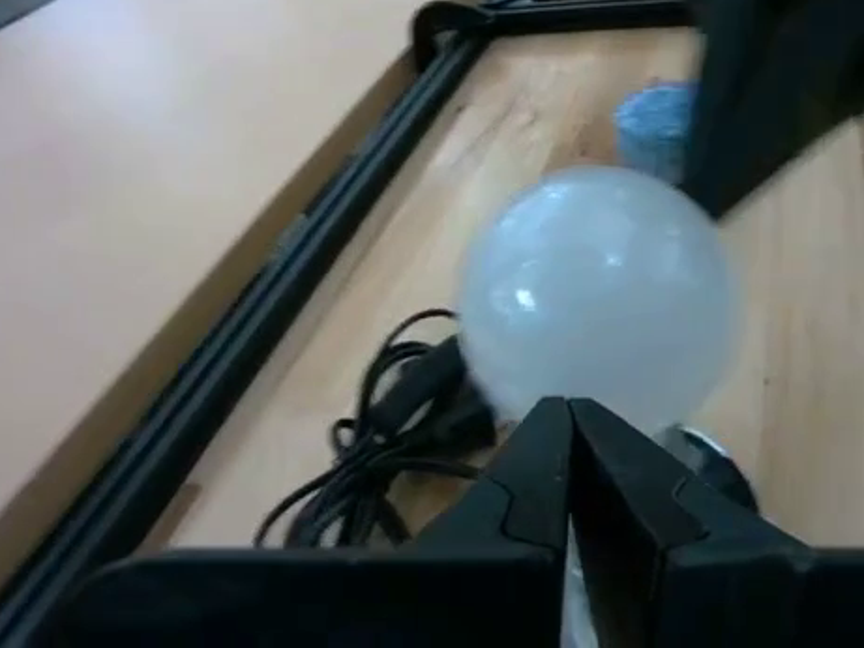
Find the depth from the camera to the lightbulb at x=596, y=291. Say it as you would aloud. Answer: twelve centimetres
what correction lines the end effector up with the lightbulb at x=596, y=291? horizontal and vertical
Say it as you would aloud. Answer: right one centimetre and up two centimetres
